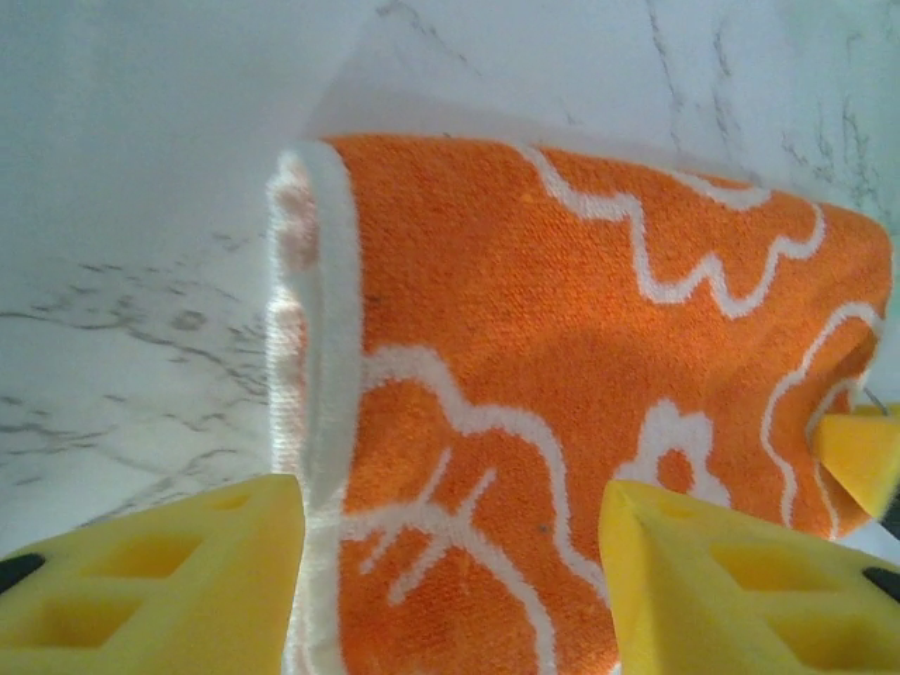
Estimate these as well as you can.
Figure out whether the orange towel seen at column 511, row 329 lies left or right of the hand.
Right
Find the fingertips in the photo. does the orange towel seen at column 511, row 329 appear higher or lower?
Higher
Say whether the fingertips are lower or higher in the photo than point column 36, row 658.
Higher
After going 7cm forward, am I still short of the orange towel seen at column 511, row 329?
No
